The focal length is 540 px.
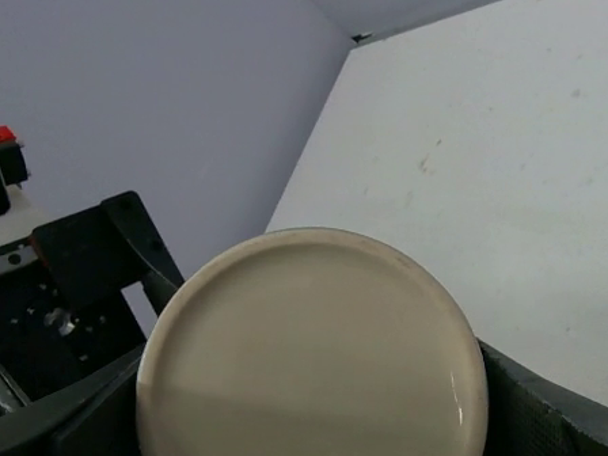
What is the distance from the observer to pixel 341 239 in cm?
11.4

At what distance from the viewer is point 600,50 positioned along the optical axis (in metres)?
0.51

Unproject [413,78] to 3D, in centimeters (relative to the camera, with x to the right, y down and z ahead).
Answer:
(15.1, -20.5, 75.0)

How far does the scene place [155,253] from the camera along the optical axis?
290 millimetres

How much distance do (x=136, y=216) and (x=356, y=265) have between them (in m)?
0.22

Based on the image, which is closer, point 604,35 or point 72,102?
point 604,35

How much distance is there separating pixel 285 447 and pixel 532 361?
0.37 meters

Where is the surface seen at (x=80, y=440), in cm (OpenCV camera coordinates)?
(-3.9, 3.7, 9.0)

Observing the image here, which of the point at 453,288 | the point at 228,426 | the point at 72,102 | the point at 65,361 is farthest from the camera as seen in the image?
the point at 72,102

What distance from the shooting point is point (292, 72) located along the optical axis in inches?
36.62

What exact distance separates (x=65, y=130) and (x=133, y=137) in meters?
0.09

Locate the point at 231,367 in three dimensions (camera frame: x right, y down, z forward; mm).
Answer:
(-15, 29, 108)

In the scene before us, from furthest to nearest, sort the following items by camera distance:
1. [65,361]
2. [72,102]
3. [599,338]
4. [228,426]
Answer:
1. [72,102]
2. [599,338]
3. [65,361]
4. [228,426]

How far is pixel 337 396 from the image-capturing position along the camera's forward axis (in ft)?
0.34

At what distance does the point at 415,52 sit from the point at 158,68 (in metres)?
0.38

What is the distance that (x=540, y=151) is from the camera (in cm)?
51.1

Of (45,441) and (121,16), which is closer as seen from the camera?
(45,441)

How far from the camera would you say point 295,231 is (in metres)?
0.12

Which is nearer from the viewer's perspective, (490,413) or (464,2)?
(490,413)

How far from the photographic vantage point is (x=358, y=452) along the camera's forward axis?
10.1 cm

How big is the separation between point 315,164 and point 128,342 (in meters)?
0.59

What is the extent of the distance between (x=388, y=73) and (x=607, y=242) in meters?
0.47

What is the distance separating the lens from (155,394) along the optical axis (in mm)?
107
